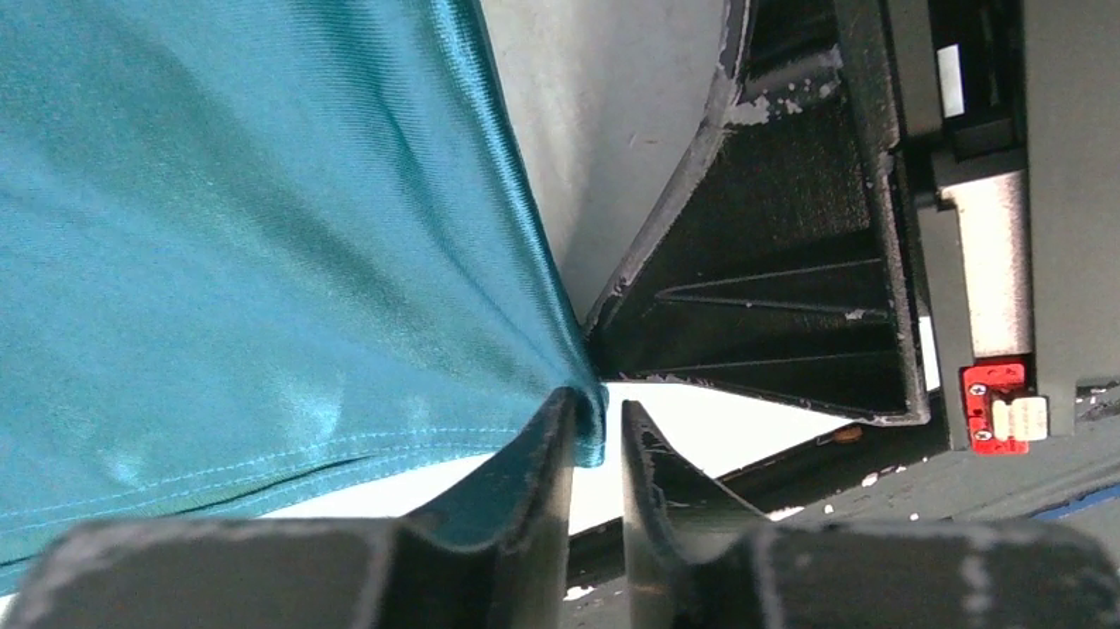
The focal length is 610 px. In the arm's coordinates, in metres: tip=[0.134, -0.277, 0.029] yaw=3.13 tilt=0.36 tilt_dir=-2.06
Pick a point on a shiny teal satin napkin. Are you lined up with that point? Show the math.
Shiny teal satin napkin: pixel (288, 327)
Spot straight below the gripper: (590, 397)
Gap right in the image ~ -0.072 m
Gap up in the image ~ 0.020 m
Image right, in the arm's axes = (cos(yaw), sin(yaw)) = (cos(3.13), sin(3.13)) = (-1.000, 0.012)
Image up, in the arm's axes = (-sin(yaw), cos(yaw)) = (-0.012, -1.000)
Move = gap right * image right + gap up * image up = -0.072 * (-1.000, 0.012) + 0.020 * (-0.012, -1.000) = (0.072, -0.021) m
Target = tip + move = (0.134, -0.277) + (0.072, -0.021) = (0.206, -0.298) m
Distance to move = sqrt(0.072**2 + (-0.021)**2) = 0.075 m
Lined up (within 0.02 m)? 0.075 >= 0.02, so no
